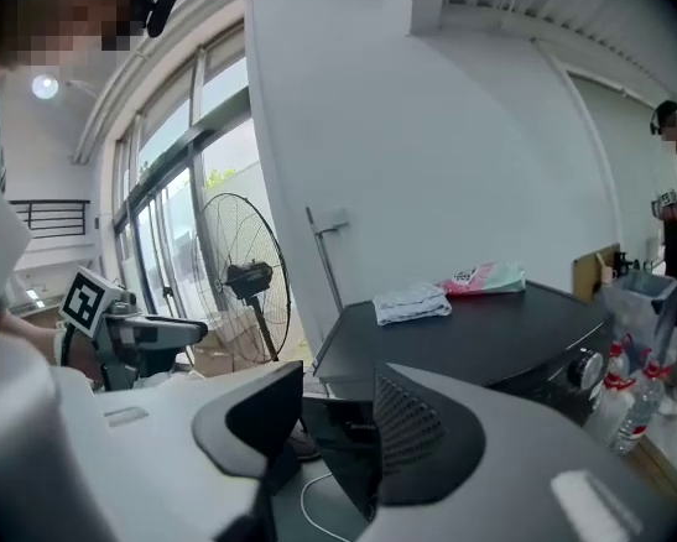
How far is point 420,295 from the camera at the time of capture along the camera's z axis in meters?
0.502

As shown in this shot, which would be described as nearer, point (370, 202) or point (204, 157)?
point (370, 202)

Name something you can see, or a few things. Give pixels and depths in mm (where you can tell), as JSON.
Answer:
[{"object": "flush panel", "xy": [355, 430], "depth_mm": 237}, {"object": "control knob", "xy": [587, 369]}]

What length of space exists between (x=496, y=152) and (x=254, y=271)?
1.377 metres

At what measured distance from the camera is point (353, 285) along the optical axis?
98.0 cm

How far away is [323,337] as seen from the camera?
1036 mm

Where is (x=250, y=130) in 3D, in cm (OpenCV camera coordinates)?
(-75.5, -120.9, 129.5)

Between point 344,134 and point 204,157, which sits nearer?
point 344,134

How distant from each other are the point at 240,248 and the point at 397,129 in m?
1.390

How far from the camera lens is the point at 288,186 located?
0.972 meters

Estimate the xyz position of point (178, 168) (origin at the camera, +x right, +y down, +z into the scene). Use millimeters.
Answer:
(-1691, -1082, 1468)

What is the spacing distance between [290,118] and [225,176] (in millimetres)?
876

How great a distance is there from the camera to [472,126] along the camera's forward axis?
715 millimetres

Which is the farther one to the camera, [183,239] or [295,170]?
[183,239]

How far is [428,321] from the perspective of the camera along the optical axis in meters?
0.403

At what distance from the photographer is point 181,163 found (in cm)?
145.0

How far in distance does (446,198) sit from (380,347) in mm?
815

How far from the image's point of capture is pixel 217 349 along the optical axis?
40.60 inches
